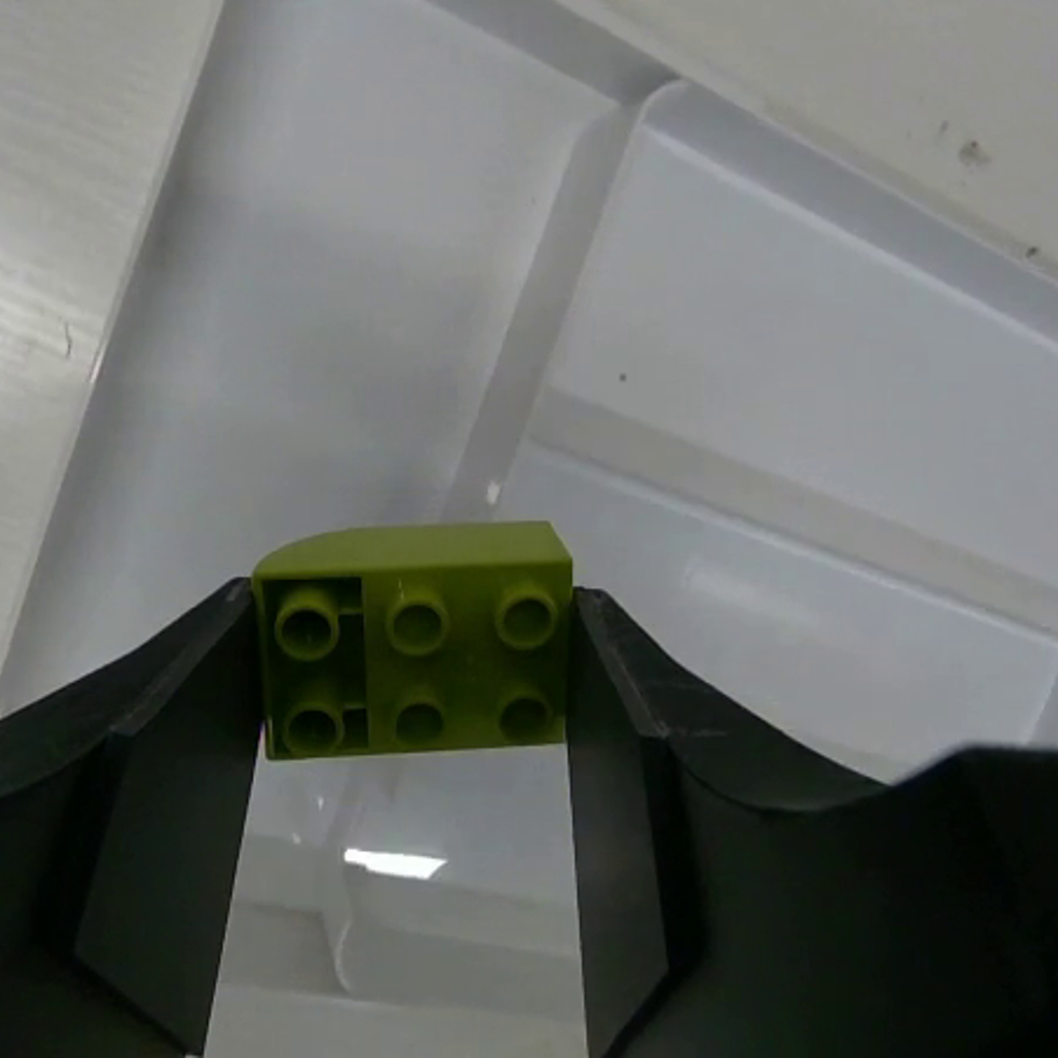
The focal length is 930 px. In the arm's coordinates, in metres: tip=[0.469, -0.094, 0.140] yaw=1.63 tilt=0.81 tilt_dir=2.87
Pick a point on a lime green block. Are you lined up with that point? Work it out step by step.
Lime green block: pixel (407, 636)
Going straight down, the gripper lands at: (403, 606)
Gap right in the picture ≈ -0.002 m
Gap up in the picture ≈ -0.002 m
Picture right, in the arm's axes = (cos(yaw), sin(yaw)) = (cos(1.63), sin(1.63)) = (-0.059, 0.998)
Picture up, in the arm's axes = (-sin(yaw), cos(yaw)) = (-0.998, -0.059)
Move = gap right × picture right + gap up × picture up = -0.002 × (-0.059, 0.998) + (-0.002) × (-0.998, -0.059) = (0.002, -0.002) m
New position = tip + move = (0.469, -0.094) + (0.002, -0.002) = (0.471, -0.096) m
Distance to move = √(0.002² + (-0.002)²) = 0.003 m
Lined up (within 0.02 m)? 0.003 < 0.02, so yes
